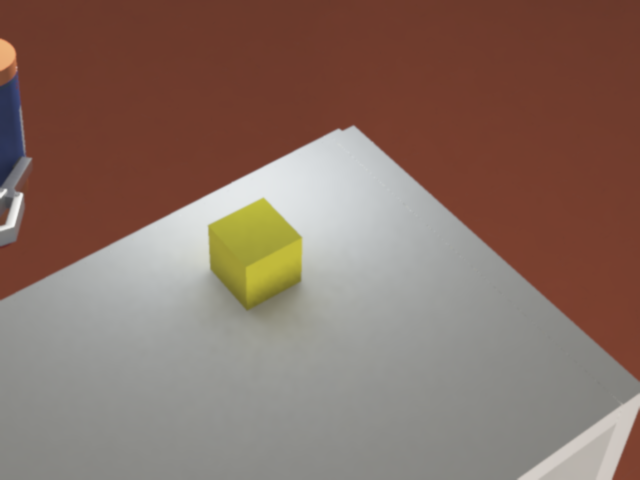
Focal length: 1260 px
The camera is separated from the cube at (255, 253) by 0.658 metres.
The point at (346, 303) is at a depth of 0.684 metres.
The camera is separated from the point at (192, 31) by 2.877 metres.
The camera is separated from the point at (250, 354) by 0.660 metres.
From where the picture was taken, the point at (322, 125) is about 2.682 metres away.
